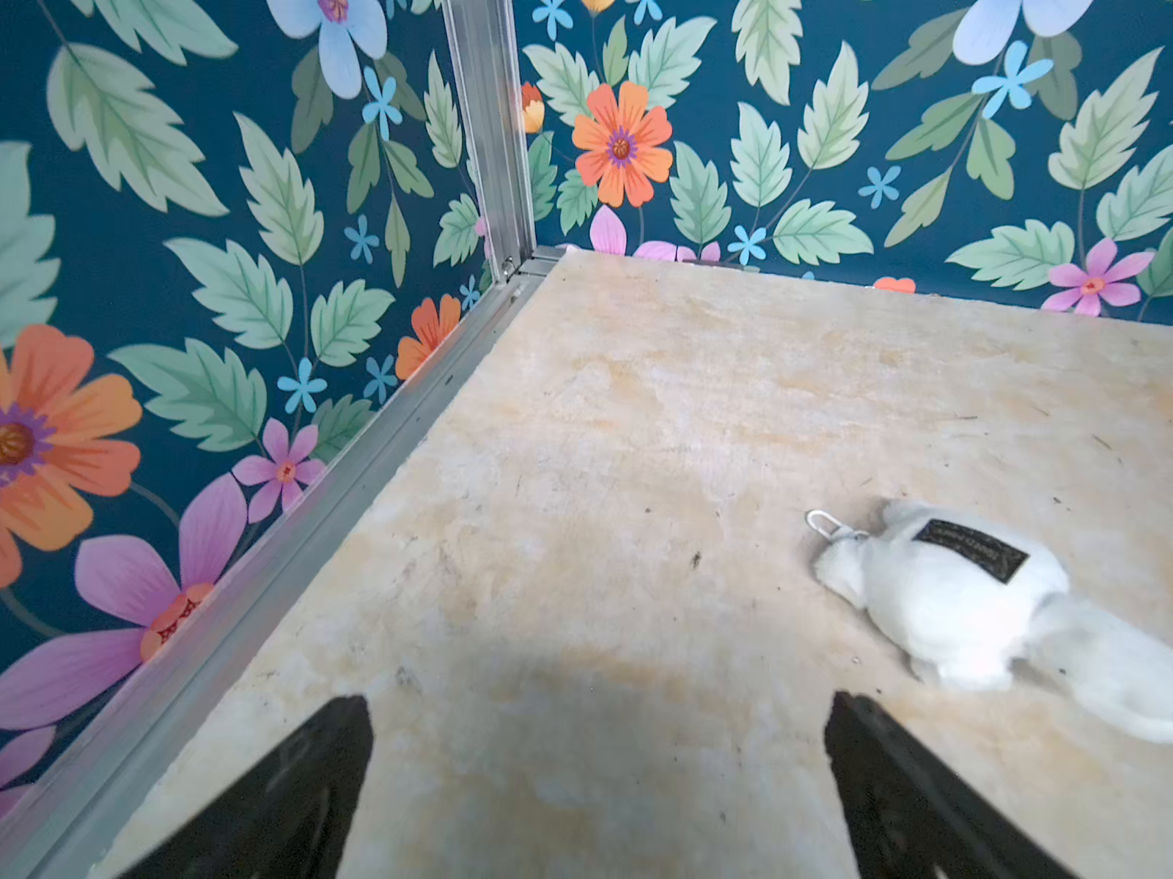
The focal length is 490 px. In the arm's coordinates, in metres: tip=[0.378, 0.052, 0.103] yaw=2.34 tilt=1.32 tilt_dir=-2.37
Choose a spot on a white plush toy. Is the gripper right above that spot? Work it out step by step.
White plush toy: pixel (961, 587)
Where the gripper would land: (614, 838)
Offset right in the picture ≈ 0.117 m
Offset up in the picture ≈ 0.054 m
Picture right, in the arm's axes = (cos(yaw), sin(yaw)) = (cos(2.34), sin(2.34)) = (-0.696, 0.718)
Picture up, in the arm's axes = (-sin(yaw), cos(yaw)) = (-0.718, -0.696)
Move = offset right × picture right + offset up × picture up = 0.117 × (-0.696, 0.718) + 0.054 × (-0.718, -0.696) = (-0.120, 0.046) m
New position = tip + move = (0.378, 0.052) + (-0.120, 0.046) = (0.258, 0.098) m
Length of the move = √((-0.120)² + 0.046²) = 0.129 m
Lined up (within 0.02 m)? 0.129 ≥ 0.02, so no
